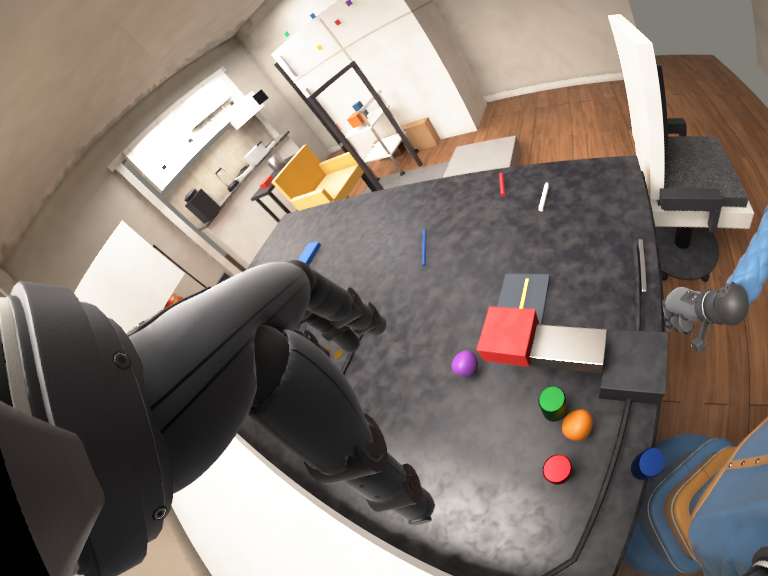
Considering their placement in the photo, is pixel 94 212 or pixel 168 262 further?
pixel 94 212

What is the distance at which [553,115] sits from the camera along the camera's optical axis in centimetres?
254.6

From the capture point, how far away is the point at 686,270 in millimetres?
1103

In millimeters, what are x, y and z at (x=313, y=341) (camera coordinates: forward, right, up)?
(209, -47, -36)

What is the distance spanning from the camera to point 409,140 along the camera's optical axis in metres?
3.366

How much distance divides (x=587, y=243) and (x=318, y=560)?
109.1cm

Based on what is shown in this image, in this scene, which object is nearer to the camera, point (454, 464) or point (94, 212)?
point (454, 464)

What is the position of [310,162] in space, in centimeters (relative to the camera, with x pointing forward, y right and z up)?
(304.2, -75.1, 128.3)

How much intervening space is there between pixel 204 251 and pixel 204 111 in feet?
6.163

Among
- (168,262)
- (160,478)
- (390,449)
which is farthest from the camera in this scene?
(168,262)

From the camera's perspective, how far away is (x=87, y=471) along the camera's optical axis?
0.023 m

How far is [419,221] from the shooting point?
133.6cm

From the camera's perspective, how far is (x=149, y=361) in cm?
5.2

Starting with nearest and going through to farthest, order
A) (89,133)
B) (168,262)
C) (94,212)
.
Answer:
(168,262) < (89,133) < (94,212)

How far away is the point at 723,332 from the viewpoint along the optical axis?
0.890 meters

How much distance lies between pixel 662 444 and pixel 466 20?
398.2 cm

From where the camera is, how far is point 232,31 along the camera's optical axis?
130.94 inches

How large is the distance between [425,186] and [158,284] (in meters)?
1.454

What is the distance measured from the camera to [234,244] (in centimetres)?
375.4

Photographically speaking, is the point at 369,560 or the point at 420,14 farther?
the point at 420,14

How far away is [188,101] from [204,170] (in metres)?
1.006

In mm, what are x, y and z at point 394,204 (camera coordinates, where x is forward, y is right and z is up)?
(1529, 51, 408)

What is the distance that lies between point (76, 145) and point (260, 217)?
102.76 inches
